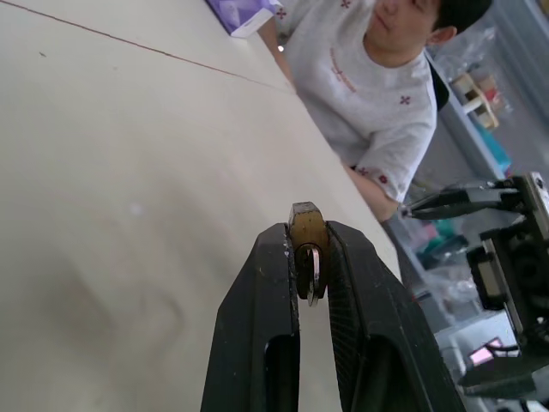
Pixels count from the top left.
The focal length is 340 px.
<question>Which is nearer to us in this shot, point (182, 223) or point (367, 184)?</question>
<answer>Point (182, 223) is closer.</answer>
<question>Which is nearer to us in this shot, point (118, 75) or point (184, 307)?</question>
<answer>Point (184, 307) is closer.</answer>
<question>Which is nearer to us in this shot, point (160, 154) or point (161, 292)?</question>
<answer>Point (161, 292) is closer.</answer>
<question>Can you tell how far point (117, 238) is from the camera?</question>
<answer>Somewhere near 0.119 m.</answer>
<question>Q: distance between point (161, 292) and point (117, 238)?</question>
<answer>approx 0.025 m</answer>
